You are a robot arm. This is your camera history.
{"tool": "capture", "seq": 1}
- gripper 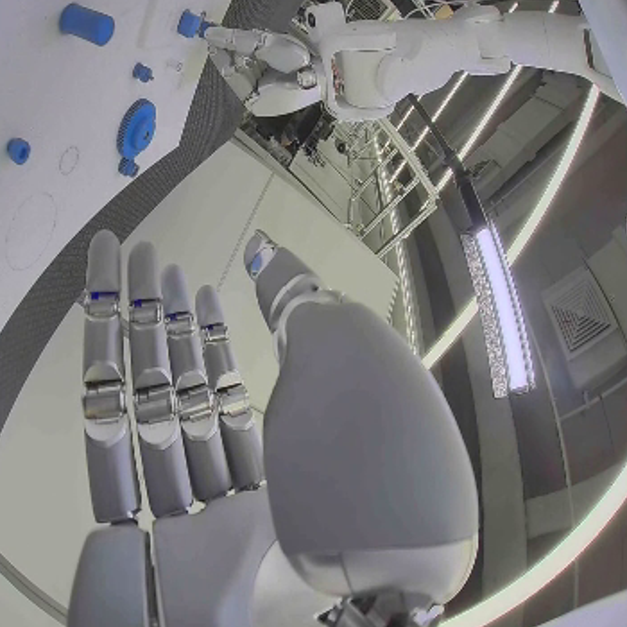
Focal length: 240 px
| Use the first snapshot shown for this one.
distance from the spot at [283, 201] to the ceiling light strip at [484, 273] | 1.08 m |
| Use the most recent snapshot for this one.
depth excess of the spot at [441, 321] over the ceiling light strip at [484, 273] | 1.65 m |
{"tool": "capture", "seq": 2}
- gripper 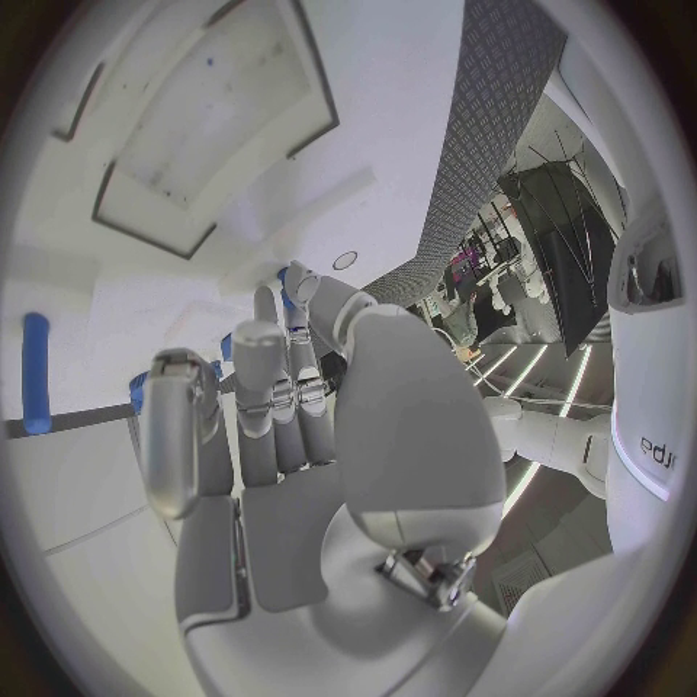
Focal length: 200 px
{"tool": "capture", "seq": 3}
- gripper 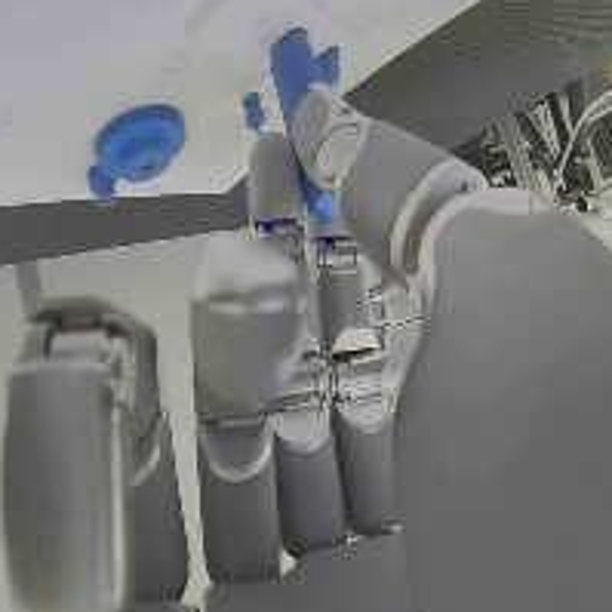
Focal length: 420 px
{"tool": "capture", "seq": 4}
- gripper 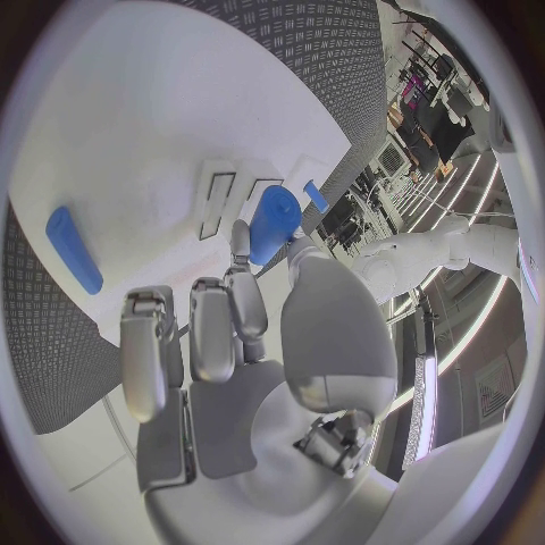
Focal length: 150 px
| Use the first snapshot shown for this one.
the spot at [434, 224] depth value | 2.80 m |
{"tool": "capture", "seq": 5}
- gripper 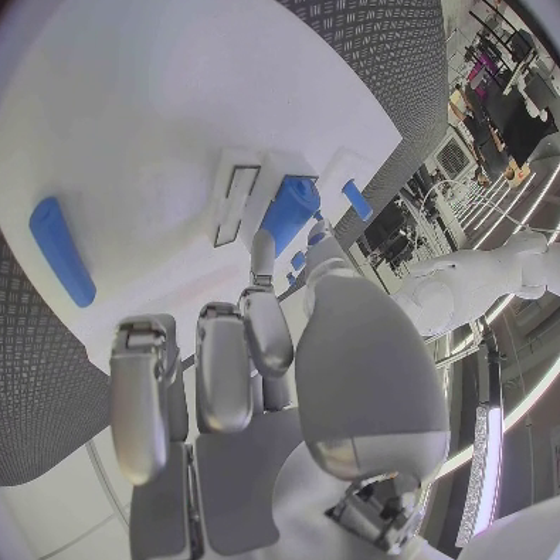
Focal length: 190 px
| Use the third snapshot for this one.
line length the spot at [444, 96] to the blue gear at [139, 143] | 0.33 m |
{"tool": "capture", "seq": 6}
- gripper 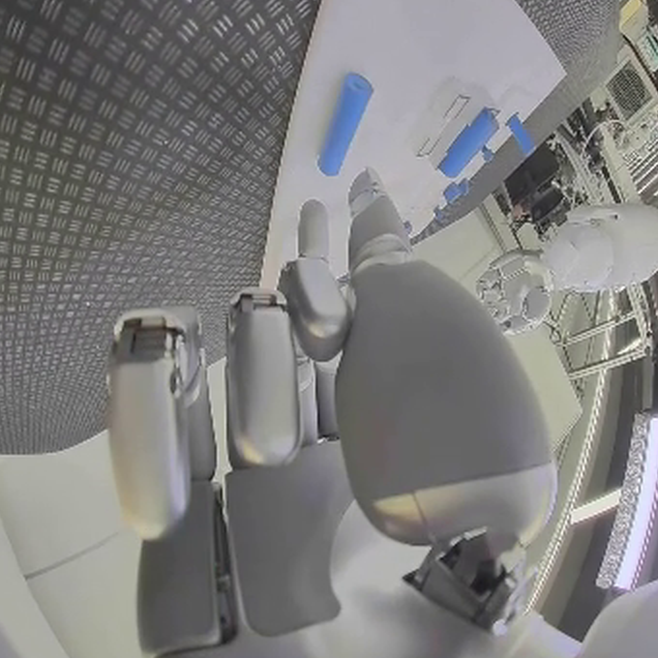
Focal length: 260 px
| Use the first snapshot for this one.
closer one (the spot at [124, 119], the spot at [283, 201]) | the spot at [124, 119] |
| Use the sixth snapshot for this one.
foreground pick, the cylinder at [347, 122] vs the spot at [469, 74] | the cylinder at [347, 122] |
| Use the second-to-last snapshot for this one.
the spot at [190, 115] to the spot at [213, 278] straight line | 0.14 m |
